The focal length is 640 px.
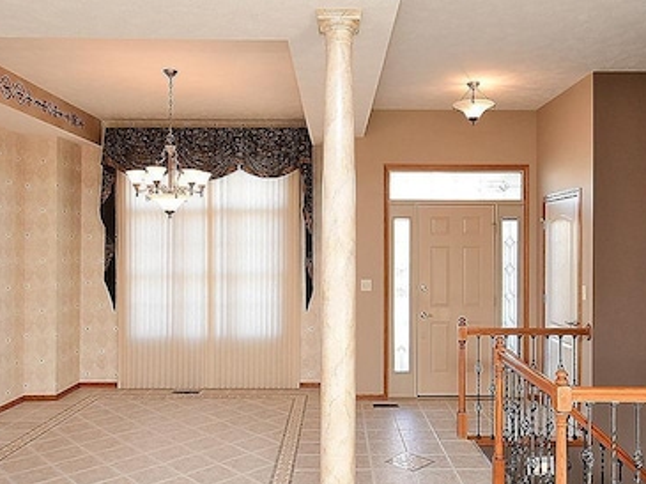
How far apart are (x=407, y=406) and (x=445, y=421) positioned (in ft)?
2.07

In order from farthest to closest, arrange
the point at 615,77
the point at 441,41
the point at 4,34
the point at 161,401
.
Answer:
the point at 161,401 → the point at 615,77 → the point at 441,41 → the point at 4,34

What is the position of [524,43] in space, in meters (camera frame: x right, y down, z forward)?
(1.46, -1.44, 4.61)

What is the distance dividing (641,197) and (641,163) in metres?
0.28

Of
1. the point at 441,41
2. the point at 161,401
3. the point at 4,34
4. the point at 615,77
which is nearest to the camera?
the point at 4,34

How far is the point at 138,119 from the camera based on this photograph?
23.9ft

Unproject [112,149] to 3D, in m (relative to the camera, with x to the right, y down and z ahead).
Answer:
(-2.39, -1.05, 7.29)

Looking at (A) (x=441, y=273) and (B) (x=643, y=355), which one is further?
(A) (x=441, y=273)

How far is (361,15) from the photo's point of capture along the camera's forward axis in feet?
10.5

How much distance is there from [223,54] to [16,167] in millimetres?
3186

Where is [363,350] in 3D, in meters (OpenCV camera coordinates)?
(0.44, 1.15, 6.83)

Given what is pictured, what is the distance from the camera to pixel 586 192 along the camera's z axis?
5.50m

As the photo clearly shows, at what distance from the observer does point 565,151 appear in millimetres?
6005

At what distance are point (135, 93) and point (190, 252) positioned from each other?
2050 millimetres

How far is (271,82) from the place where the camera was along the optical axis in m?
5.60

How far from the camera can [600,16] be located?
13.4 ft

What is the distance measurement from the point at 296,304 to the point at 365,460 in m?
2.77

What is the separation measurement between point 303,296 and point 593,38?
4144 mm

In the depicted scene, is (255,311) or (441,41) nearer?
(441,41)

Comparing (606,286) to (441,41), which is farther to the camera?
(606,286)

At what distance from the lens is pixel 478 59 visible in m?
5.00

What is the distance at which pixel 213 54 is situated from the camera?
478 cm

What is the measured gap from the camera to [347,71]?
10.4 ft
